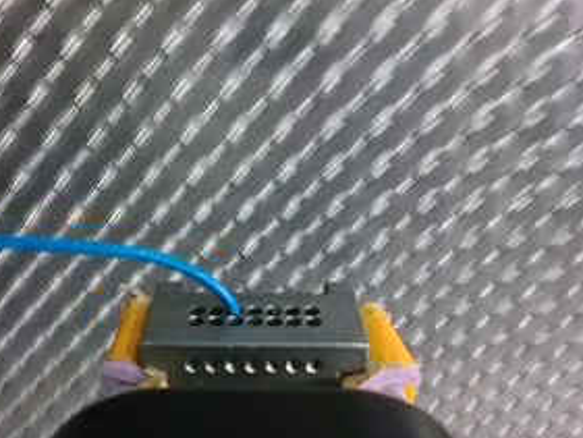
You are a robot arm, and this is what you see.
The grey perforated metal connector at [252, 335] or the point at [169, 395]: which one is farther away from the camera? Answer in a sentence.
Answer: Between the grey perforated metal connector at [252, 335] and the point at [169, 395], the greater distance from the camera belongs to the grey perforated metal connector at [252, 335].
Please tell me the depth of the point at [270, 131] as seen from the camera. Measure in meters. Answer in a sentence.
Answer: The camera is separated from the point at [270, 131] by 0.260m.
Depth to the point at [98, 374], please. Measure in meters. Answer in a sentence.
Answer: The point at [98, 374] lies at roughly 0.331m from the camera.
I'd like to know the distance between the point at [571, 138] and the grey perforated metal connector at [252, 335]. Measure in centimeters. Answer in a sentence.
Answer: From the point at [571, 138] to the grey perforated metal connector at [252, 335] it is 20.0cm.
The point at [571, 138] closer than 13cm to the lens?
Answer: nope
